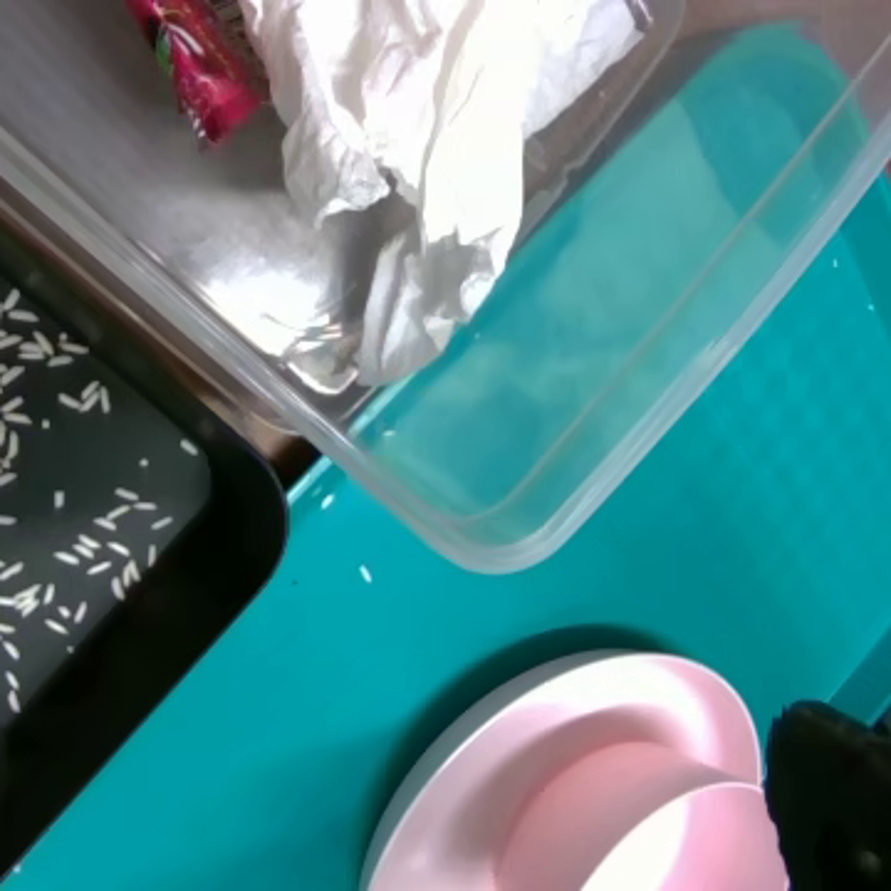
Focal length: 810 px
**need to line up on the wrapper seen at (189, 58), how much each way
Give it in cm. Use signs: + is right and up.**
-3.8, 7.2

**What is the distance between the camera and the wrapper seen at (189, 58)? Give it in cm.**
15.8

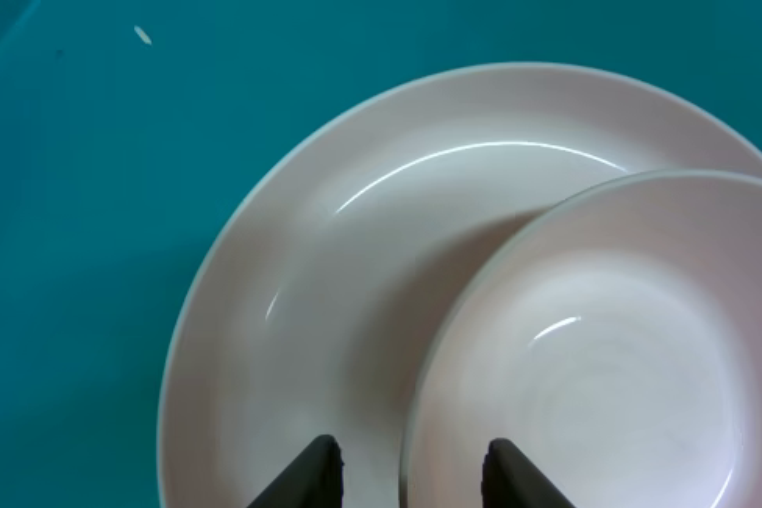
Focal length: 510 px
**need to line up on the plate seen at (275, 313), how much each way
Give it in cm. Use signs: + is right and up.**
-3.7, 0.6

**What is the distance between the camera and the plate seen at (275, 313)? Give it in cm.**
13.7

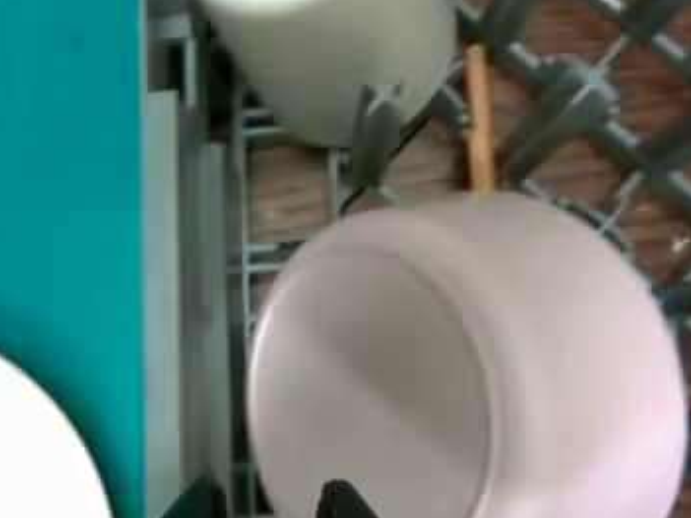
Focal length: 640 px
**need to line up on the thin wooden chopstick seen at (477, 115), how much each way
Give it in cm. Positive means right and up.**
7.4, 3.0

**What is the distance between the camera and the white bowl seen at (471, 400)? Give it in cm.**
13.2

